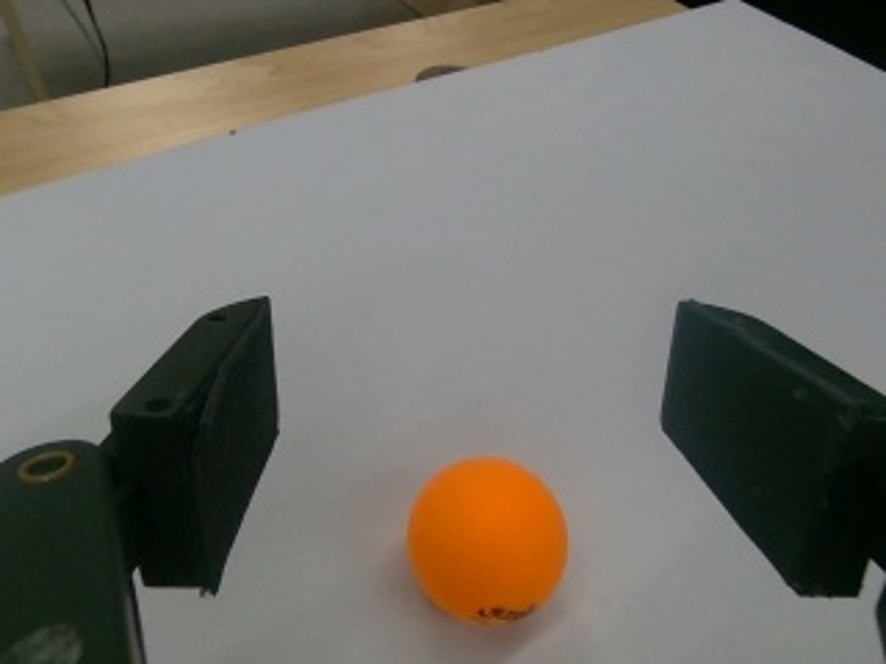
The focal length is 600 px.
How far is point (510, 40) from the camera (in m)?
0.421
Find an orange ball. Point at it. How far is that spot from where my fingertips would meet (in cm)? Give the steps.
Where the fingertips would meet: pixel (463, 342), depth ≈ 11.2 cm
Orange ball: pixel (485, 532), depth ≈ 13.8 cm
Ahead = object depth - fingertip depth = 13.8 - 11.2 = 2.6 cm
Right of the fingertips ≈ 0.8 cm
Down from the fingertips ≈ 4.4 cm
Straight-line distance = sqrt(ahead^2 + right^2 + down^2) = sqrt(2.6^2 + 0.8^2 + 4.4^2) = 5.2 cm
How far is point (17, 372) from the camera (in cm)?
19.5
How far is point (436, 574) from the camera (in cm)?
14.2
